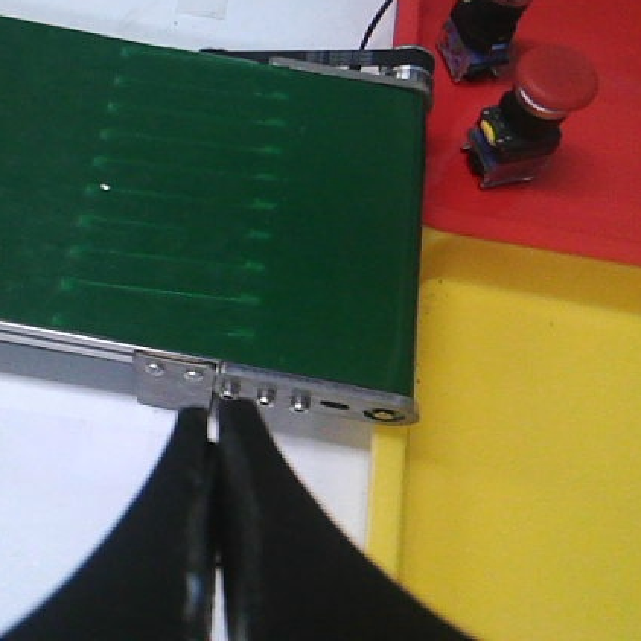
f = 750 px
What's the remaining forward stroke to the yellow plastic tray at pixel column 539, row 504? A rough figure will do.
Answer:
approx. 18 centimeters
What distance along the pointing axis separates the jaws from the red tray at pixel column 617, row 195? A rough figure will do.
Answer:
approx. 31 centimeters
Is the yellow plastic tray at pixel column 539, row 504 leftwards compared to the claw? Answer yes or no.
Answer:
no
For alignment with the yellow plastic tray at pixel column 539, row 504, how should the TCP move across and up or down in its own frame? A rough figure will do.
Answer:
14 centimeters to the right, then 15 centimeters down
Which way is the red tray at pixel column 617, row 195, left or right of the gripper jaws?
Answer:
right
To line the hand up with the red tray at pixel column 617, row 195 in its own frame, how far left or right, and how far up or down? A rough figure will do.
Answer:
22 centimeters to the right, then 4 centimeters down
